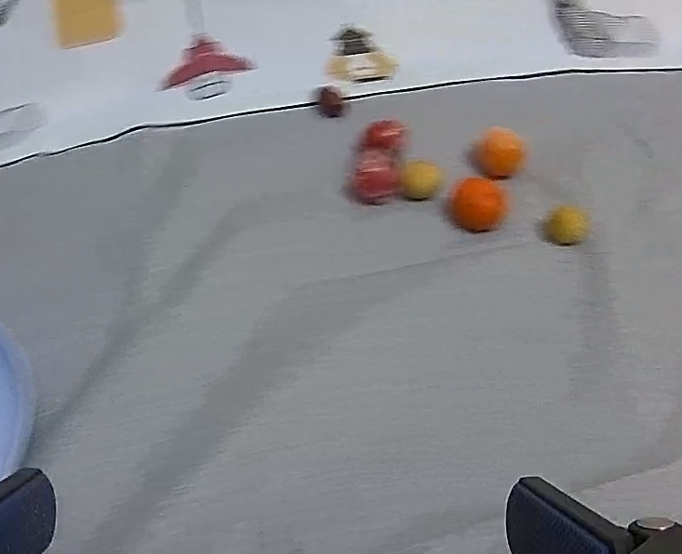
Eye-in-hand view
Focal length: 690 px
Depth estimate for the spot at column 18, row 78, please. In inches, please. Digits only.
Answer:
23.3
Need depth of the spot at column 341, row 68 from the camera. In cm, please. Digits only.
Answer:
61.5
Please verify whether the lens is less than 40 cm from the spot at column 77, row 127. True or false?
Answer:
false
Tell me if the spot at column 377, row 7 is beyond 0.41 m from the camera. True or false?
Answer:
true
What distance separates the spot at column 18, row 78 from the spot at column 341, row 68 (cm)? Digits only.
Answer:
30.6
